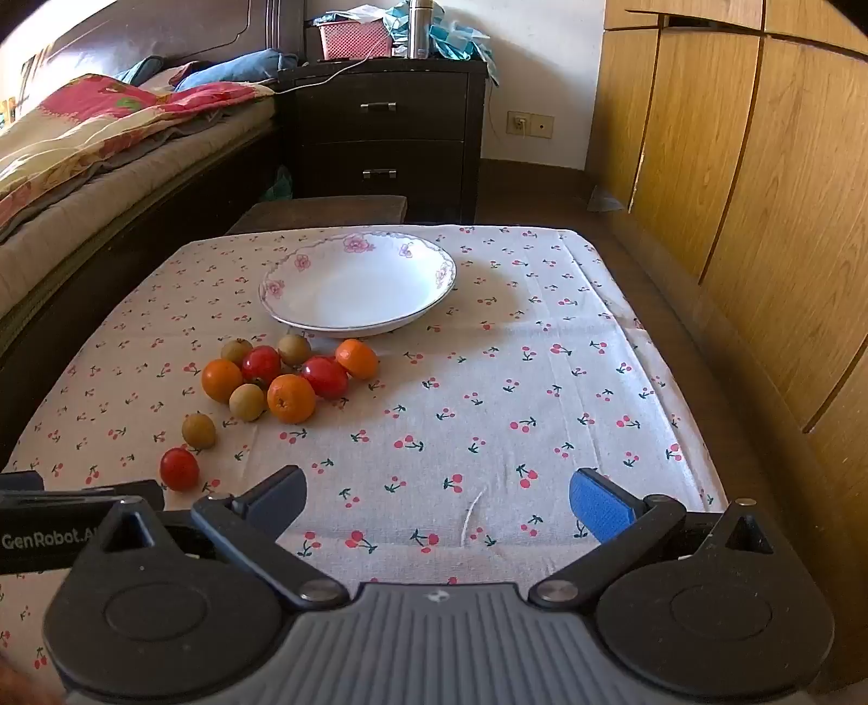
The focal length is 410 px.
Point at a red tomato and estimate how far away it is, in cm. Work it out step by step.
Position in the image: (324, 373)
Edge pixels: (308, 359), (343, 395)
Span in pixels = sqrt((343 - 308)^2 + (395 - 359)^2) = 50 px
True span ≈ 3.6 cm
Depth = focal length * true span / span in pixels = 410 * 3.6 / 50 = 29.5 cm
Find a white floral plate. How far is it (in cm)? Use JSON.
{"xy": [372, 282], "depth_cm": 39.6}
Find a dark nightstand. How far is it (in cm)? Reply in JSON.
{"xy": [393, 126], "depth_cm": 89.5}
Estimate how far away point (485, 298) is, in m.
0.39
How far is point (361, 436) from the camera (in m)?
0.27
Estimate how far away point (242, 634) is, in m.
0.04
